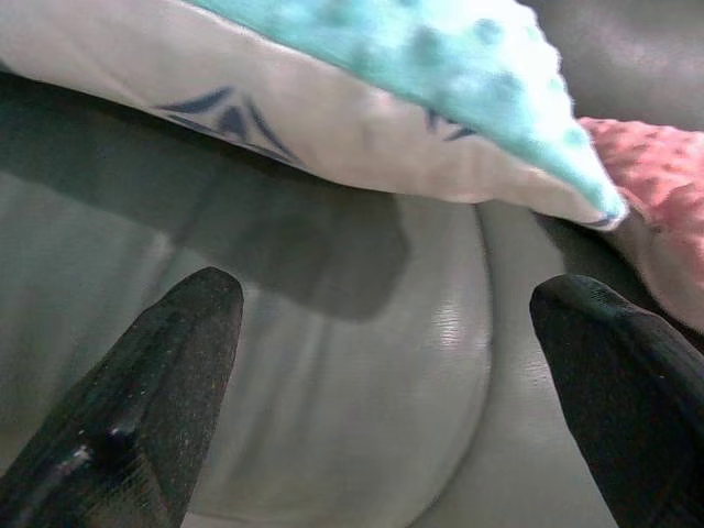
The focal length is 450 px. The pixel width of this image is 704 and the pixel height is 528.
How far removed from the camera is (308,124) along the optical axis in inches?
6.08

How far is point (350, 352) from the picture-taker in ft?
0.647

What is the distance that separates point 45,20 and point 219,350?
13.2 cm

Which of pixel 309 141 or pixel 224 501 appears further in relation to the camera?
pixel 224 501

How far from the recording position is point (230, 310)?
0.093m

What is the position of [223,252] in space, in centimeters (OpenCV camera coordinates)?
(-5.5, -0.3, 19.1)

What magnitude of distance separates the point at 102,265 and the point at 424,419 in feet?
0.507

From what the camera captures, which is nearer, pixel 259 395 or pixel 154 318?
pixel 154 318

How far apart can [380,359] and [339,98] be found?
0.375 ft

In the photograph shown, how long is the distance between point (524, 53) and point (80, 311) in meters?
0.190

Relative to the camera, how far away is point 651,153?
0.300 meters

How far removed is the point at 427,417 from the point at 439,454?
0.068ft

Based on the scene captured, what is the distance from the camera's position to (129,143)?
196 millimetres

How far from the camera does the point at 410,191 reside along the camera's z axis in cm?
17.8

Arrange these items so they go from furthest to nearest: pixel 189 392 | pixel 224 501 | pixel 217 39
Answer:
pixel 224 501
pixel 217 39
pixel 189 392

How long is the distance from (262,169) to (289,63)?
3.03 inches

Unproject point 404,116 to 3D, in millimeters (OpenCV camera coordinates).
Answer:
(18, -49, 148)

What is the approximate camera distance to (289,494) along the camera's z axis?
8.22 inches

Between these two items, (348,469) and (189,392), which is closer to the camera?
(189,392)

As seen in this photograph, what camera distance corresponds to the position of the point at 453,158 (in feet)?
0.511

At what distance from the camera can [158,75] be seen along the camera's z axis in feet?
0.490

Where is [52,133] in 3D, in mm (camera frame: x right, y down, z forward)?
(-127, -54, 186)

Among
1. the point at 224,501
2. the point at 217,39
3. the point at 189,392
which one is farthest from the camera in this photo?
the point at 224,501
